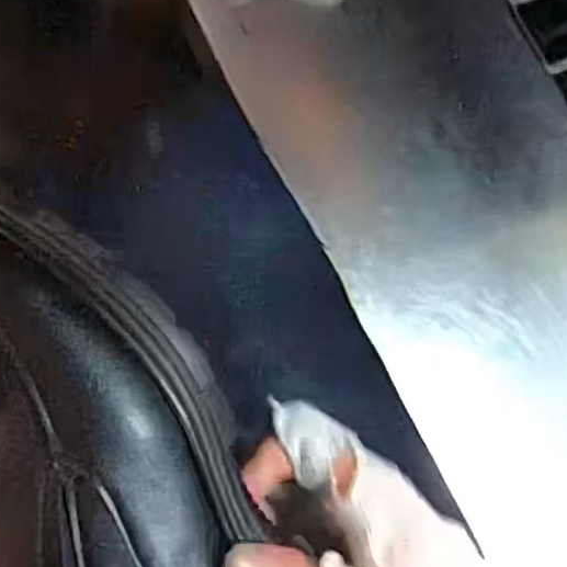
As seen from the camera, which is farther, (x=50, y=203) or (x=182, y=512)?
(x=50, y=203)

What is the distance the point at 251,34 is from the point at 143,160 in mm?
157

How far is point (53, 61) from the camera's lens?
372 mm

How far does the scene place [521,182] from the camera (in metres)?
0.509

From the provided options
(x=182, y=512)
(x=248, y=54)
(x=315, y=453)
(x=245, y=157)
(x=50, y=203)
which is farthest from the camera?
(x=248, y=54)

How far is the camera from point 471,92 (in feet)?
1.677

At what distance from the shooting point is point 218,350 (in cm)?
37.7

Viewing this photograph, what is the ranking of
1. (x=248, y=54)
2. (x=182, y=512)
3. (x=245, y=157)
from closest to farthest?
(x=182, y=512) → (x=245, y=157) → (x=248, y=54)

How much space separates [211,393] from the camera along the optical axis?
0.250m

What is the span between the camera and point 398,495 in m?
0.289

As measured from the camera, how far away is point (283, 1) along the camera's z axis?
50.0cm

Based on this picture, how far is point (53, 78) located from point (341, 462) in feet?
0.838

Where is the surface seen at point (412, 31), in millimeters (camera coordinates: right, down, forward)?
(90, -179, 507)

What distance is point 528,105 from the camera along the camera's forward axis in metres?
0.512

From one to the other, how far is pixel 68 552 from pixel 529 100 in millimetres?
436

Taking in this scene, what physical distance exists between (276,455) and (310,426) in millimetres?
19

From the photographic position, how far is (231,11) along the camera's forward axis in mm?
494

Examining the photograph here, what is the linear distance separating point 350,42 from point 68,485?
1.270 ft

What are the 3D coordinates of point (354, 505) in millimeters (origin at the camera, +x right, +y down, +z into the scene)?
(28, 89, 281)

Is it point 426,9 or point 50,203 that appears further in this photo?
point 426,9

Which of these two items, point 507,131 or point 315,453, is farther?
point 507,131

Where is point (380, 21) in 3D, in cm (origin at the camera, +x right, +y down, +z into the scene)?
(6.7, -18.6, 50.6)

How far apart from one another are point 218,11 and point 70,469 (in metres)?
0.370
